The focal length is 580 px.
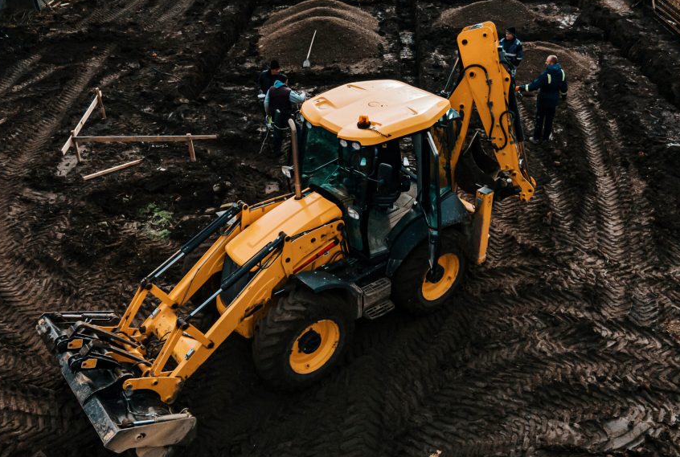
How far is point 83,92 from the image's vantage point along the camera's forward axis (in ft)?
41.6

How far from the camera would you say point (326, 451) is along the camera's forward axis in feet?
17.4

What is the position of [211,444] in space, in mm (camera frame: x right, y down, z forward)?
(-1177, 1989, 5351)

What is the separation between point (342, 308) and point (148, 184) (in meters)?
5.12

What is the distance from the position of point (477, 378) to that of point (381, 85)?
3.42m

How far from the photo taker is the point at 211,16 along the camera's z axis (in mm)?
16701

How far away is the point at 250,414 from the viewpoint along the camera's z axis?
5.60 meters

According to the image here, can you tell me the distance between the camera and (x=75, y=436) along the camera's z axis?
541cm

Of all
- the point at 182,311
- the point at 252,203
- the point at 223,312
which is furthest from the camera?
the point at 252,203

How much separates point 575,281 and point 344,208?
333 cm

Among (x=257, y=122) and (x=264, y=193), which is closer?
(x=264, y=193)

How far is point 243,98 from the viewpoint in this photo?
12.6 m

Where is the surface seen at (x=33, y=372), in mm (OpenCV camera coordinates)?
(-3157, 1486, 6093)

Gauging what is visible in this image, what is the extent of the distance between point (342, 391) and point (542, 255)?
11.6 feet

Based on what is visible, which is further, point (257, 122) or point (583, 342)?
point (257, 122)

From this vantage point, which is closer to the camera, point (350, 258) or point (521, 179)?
point (350, 258)

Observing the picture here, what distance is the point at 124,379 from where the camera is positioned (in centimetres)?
477

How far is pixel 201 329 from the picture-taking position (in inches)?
248

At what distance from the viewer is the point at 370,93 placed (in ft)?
21.1

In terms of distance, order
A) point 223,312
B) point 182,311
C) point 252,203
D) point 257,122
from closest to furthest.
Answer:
1. point 223,312
2. point 182,311
3. point 252,203
4. point 257,122

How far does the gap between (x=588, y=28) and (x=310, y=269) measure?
508 inches

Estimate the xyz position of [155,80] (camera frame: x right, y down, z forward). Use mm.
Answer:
(-4090, -3280, 13229)

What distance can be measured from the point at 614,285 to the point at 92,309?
6.38 meters
